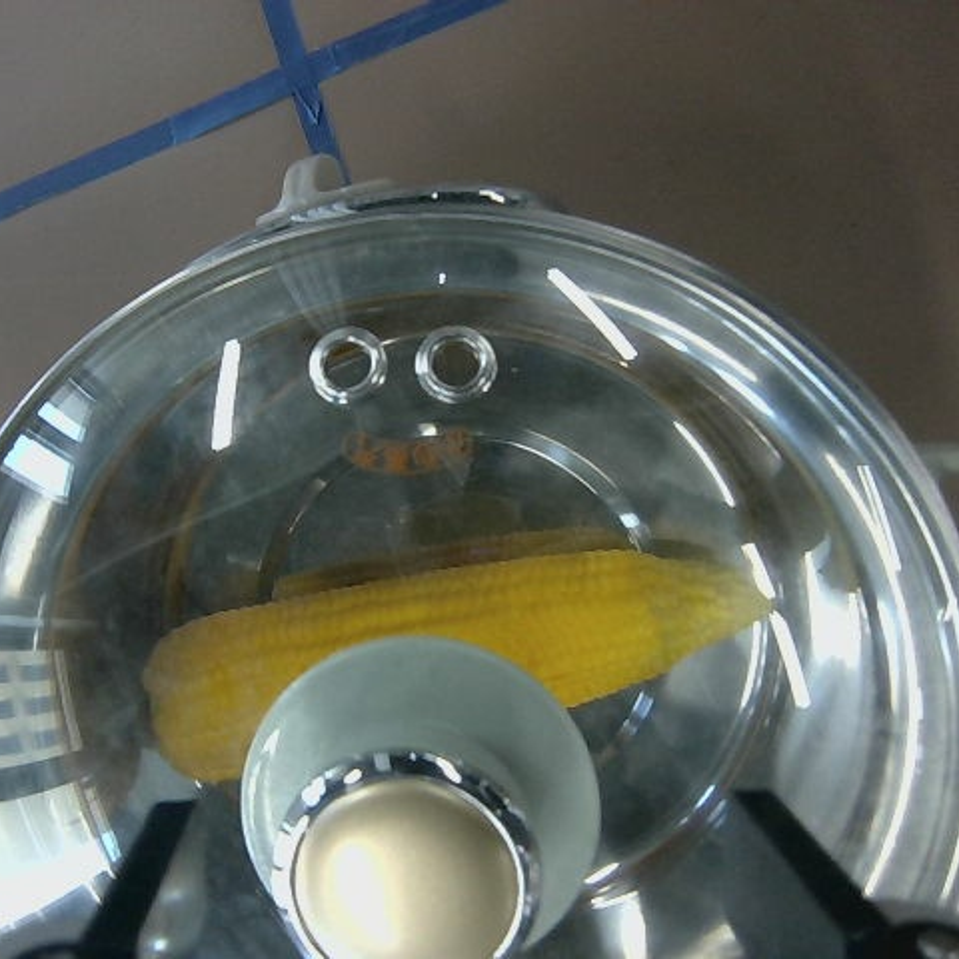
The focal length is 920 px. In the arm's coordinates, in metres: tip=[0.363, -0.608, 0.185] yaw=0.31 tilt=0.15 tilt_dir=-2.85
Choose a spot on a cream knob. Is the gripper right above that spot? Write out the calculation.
Cream knob: pixel (394, 880)
Going straight down, the gripper lands at: (458, 820)
Offset right in the picture ≈ -0.009 m
Offset up in the picture ≈ -0.005 m
Picture right, in the arm's axes = (cos(yaw), sin(yaw)) = (cos(0.31), sin(0.31)) = (0.952, 0.305)
Picture up, in the arm's axes = (-sin(yaw), cos(yaw)) = (-0.305, 0.952)
Move = offset right × picture right + offset up × picture up = -0.009 × (0.952, 0.305) + (-0.005) × (-0.305, 0.952) = (-0.007, -0.008) m
New position = tip + move = (0.363, -0.608) + (-0.007, -0.008) = (0.356, -0.616) m
Length of the move = √((-0.007)² + (-0.008)²) = 0.011 m
Lined up (within 0.02 m)? 0.011 < 0.02, so yes
